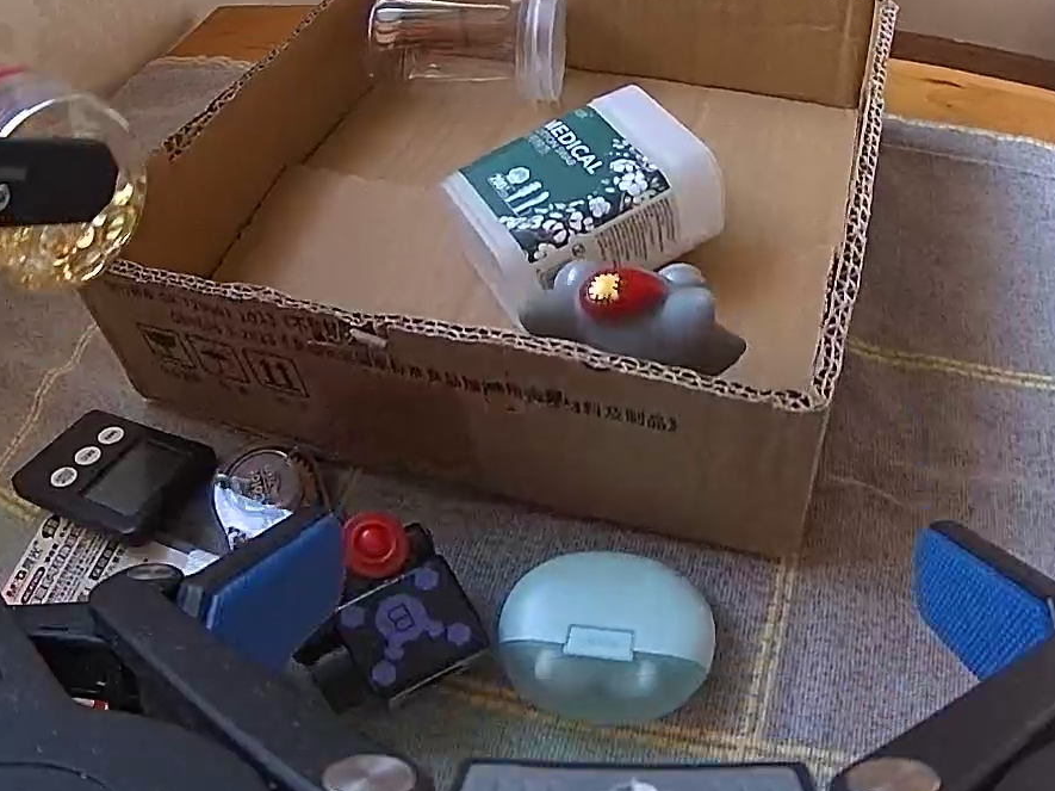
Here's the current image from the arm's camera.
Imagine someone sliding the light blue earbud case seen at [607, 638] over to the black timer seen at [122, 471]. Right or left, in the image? Left
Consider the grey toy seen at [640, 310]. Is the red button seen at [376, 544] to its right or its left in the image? Left
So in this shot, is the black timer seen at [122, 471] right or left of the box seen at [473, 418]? Left
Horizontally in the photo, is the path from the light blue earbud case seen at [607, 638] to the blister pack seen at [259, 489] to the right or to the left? Left
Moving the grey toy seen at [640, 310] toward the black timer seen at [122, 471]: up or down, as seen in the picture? Down
